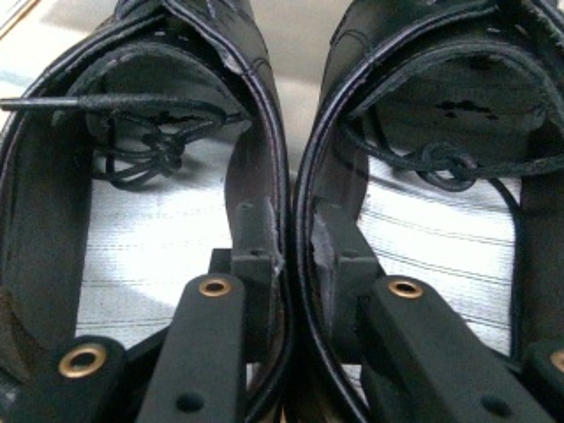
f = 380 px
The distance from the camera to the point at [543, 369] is 5.8 centimeters.
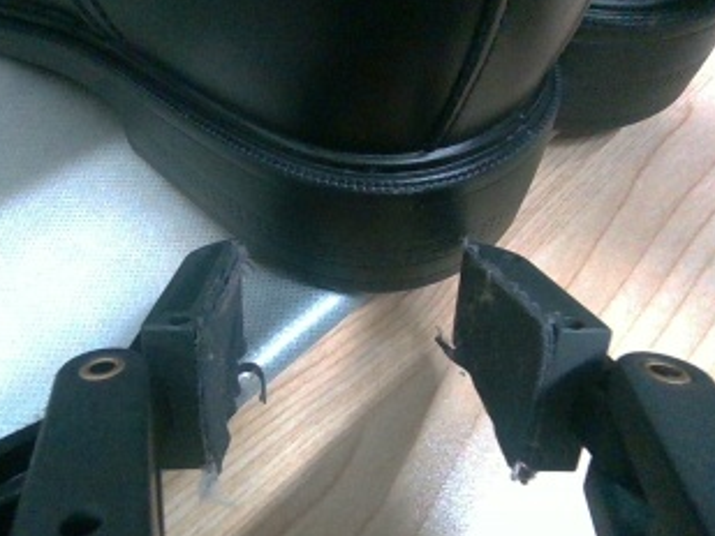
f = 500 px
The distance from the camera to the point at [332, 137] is 9.7 centimeters.
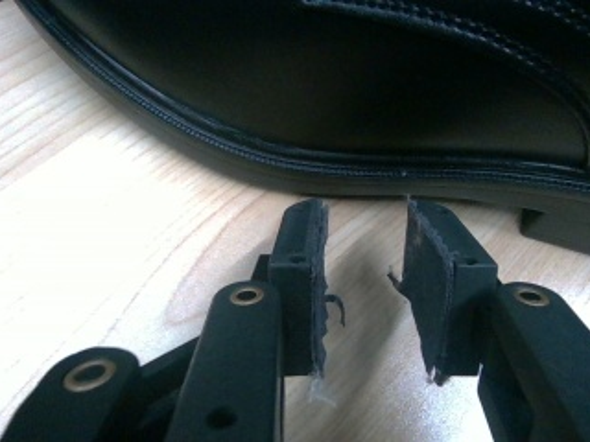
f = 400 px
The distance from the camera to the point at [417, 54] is 9.0 centimeters.
